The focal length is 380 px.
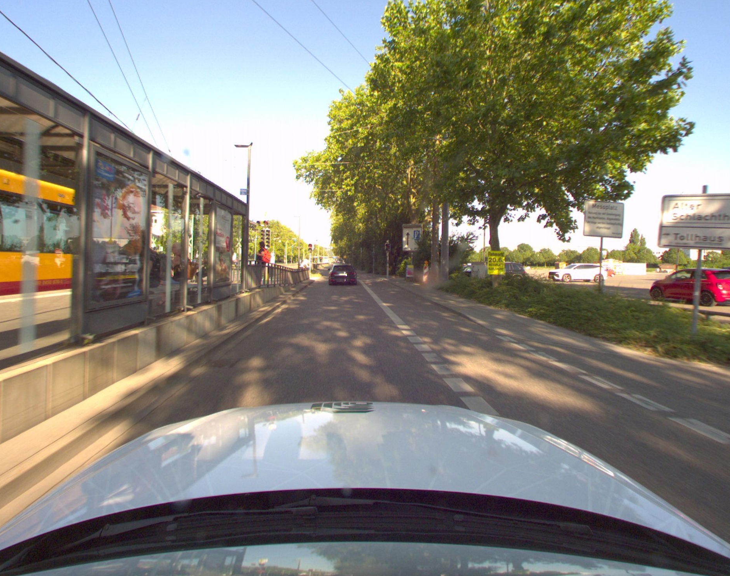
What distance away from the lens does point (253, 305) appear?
11.4 metres

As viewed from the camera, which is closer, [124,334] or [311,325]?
[124,334]

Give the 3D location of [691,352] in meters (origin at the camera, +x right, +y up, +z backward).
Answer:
(5.65, -1.08, -7.18)

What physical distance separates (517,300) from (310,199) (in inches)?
803

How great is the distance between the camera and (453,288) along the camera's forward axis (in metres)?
19.0

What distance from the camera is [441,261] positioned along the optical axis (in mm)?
22768

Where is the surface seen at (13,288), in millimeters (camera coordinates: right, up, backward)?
(-7993, -16, -8028)

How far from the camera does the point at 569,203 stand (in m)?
14.5

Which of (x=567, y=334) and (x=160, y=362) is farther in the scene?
(x=567, y=334)

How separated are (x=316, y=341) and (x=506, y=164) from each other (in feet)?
26.2

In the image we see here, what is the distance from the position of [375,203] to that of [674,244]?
2690 cm

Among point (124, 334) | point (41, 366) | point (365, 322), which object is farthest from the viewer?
point (365, 322)

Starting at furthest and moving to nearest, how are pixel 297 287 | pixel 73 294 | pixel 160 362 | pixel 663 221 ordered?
pixel 297 287 > pixel 663 221 > pixel 160 362 > pixel 73 294

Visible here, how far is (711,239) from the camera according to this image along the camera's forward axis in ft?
23.9

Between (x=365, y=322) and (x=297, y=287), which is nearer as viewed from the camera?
(x=365, y=322)

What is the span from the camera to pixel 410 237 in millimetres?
28529

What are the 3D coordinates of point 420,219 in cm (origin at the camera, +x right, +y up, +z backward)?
(484, 611, -3386)

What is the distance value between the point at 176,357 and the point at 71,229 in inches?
103

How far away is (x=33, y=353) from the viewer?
365 cm

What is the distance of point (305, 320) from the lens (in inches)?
414

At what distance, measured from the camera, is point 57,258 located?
9.26 m

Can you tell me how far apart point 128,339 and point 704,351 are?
920 centimetres

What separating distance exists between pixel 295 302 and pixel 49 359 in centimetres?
1167
